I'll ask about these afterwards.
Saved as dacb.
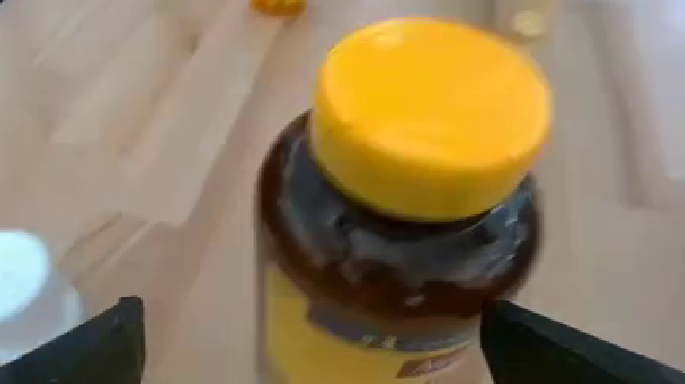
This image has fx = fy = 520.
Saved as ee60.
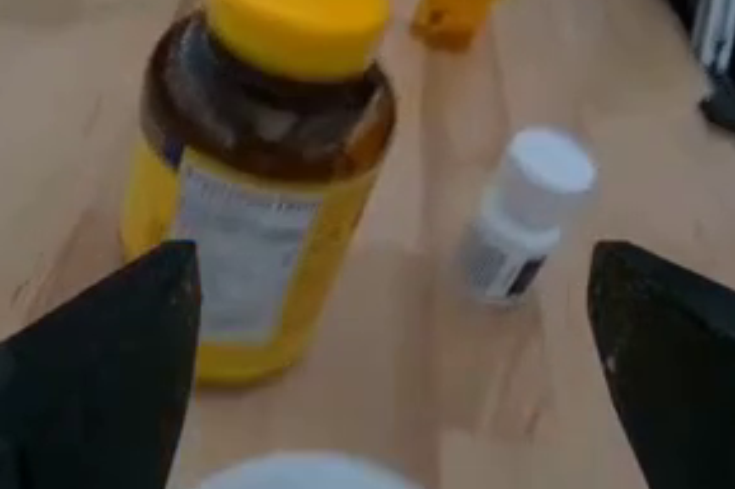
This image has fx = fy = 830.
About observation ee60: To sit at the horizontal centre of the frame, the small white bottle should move left.
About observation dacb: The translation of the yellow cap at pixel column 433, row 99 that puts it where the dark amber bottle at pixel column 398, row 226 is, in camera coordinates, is 0.5 cm left, 2.4 cm down and 0.8 cm forward.
